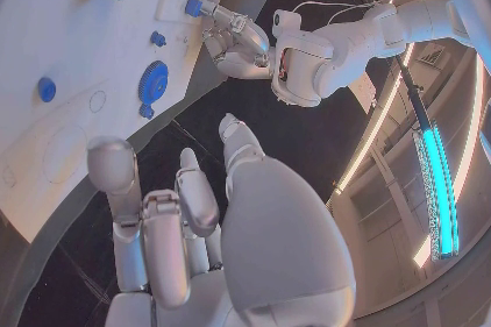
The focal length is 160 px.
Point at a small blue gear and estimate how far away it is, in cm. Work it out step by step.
Position in the image: (154, 83)
Edge pixels: (144, 102), (163, 62)
Apparent size = sqrt((163 - 144)^2 + (102 - 62)^2) = 44 px
Physical size ≈ 5.8 cm
Distance = focal length * physical size / apparent size = 160 * 5.8 / 44 = 21.1 cm
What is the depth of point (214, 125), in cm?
96.4
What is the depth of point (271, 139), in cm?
98.1
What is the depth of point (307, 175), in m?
1.030
